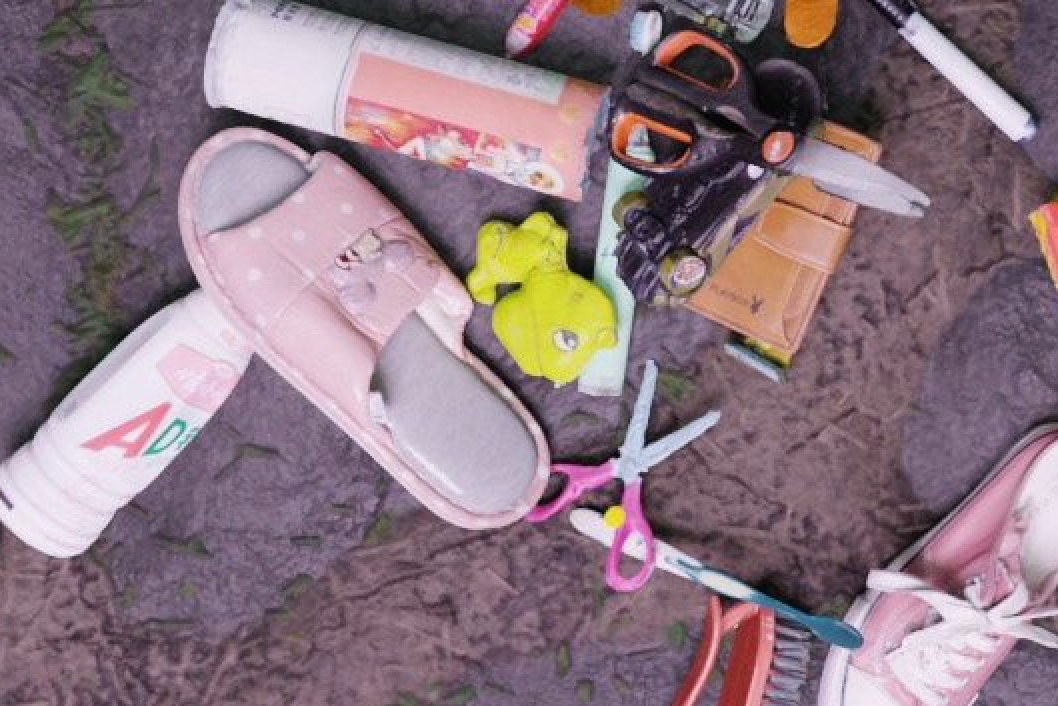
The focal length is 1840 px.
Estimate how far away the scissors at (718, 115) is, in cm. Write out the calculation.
Edges: (605, 148), (929, 198)
Actual size across the line of sight ≈ 17.1 cm
Size in the image = √((929 − 605)² + (198 − 148)²) = 328 px
Distance = focal length × actual size / size in the image = 1840 × 17.1 / 328 = 95.9 cm
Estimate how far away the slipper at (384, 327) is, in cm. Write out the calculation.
Edges: (195, 150), (541, 496)
Actual size across the line of sight ≈ 27.3 cm
Size in the image = √((541 − 195)² + (496 − 150)²) = 489 px
Distance = focal length × actual size / size in the image = 1840 × 27.3 / 489 = 102.7 cm
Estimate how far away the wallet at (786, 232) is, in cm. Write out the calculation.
Edges: (854, 129), (732, 334)
Actual size across the line of sight ≈ 13.5 cm
Size in the image = √((854 − 732)² + (334 − 129)²) = 239 px
Distance = focal length × actual size / size in the image = 1840 × 13.5 / 239 = 103.9 cm
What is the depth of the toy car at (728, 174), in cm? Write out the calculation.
Edges: (686, 46), (684, 298)
Actual size across the line of sight ≈ 13.8 cm
Size in the image = √((686 − 684)² + (298 − 46)²) = 252 px
Distance = focal length × actual size / size in the image = 1840 × 13.8 / 252 = 100.8 cm
